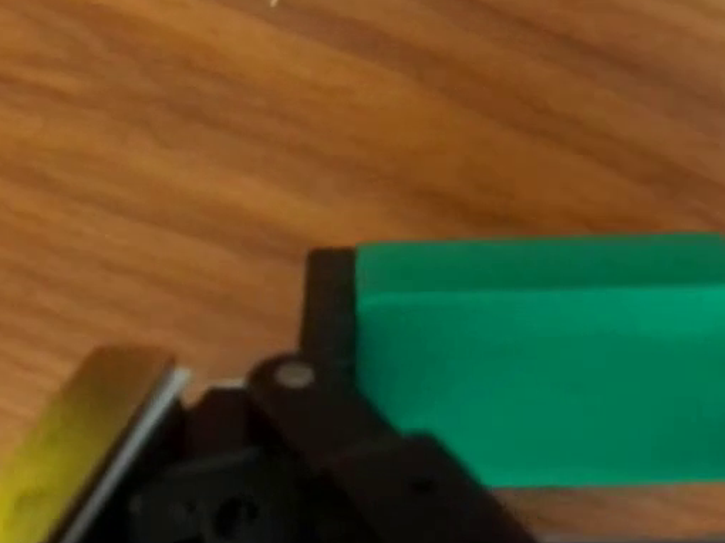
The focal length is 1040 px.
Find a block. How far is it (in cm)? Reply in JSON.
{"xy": [579, 374], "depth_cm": 14.2}
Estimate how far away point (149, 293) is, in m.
0.200
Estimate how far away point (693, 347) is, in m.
0.140
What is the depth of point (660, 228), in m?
0.189
